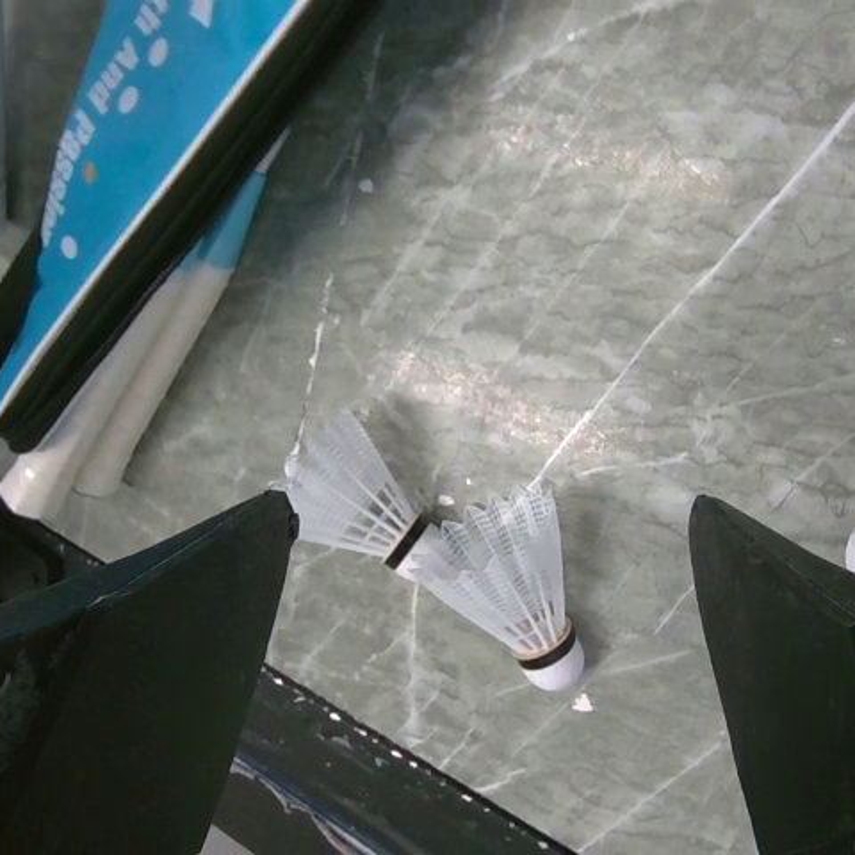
Q: find the forward offset of the white tube at (32, 488) from the fingertips along the tool axis
In centimeters, please. A rough figure will do. Use a full sentence.
A: In the pointing direction, the distance still to close between the jaws and the white tube at (32, 488) is 11 cm.
Q: find the forward offset of the white shuttlecock at (350, 503) from the fingertips along the tool axis
In centimeters, please. A rough figure will do. Use a full sentence.
A: In the pointing direction, the distance still to close between the jaws and the white shuttlecock at (350, 503) is 8 cm.
Q: left shift needed to align gripper with the white tube at (32, 488)? Reply YES or NO.
A: YES
Q: Sideways move to line up with the white shuttlecock at (350, 503), please. In centimeters, please. A rough figure will do. Use a full sentence.
A: The sideways correction needed to align the end effector with the white shuttlecock at (350, 503) is 6 cm to the left.
